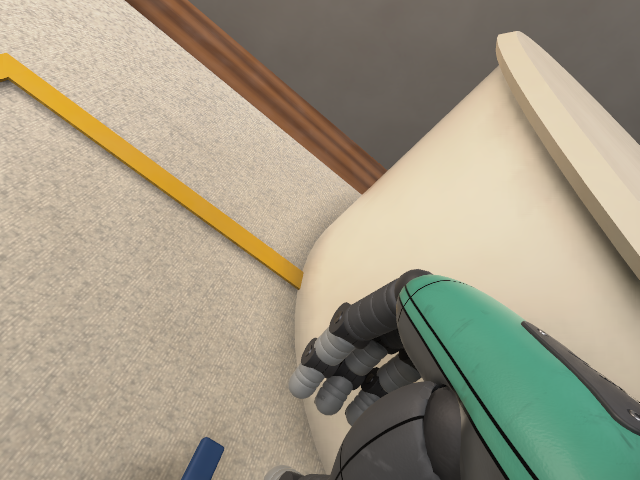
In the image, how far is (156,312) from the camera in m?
0.303

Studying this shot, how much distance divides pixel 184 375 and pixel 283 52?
181.0 cm

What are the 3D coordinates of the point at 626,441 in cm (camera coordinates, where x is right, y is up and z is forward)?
(5.2, -3.4, 6.8)

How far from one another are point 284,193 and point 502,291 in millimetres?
308

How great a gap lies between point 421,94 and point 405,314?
183.1cm

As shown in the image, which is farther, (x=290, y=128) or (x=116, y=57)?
(x=290, y=128)

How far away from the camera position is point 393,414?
0.094m

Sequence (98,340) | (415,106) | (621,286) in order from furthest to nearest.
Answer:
(415,106)
(98,340)
(621,286)

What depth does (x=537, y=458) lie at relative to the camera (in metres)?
0.068

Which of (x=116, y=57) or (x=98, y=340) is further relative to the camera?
(x=116, y=57)

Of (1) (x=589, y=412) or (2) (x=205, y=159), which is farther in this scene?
(2) (x=205, y=159)

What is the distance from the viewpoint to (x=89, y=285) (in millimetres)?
285

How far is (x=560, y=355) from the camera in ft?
0.293

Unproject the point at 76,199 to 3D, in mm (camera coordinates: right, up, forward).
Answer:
(-194, 32, 315)

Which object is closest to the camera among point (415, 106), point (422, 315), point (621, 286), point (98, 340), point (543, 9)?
point (422, 315)

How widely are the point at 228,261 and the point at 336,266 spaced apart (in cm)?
10.2

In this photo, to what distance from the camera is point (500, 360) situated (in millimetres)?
87

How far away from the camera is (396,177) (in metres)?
0.344

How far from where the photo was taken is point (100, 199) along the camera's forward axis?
327 millimetres

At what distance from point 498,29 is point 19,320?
5.901 feet

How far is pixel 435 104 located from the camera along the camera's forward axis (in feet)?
5.835

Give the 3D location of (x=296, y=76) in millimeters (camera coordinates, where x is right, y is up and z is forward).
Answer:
(-111, 774, 1871)

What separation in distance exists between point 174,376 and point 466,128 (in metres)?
0.274
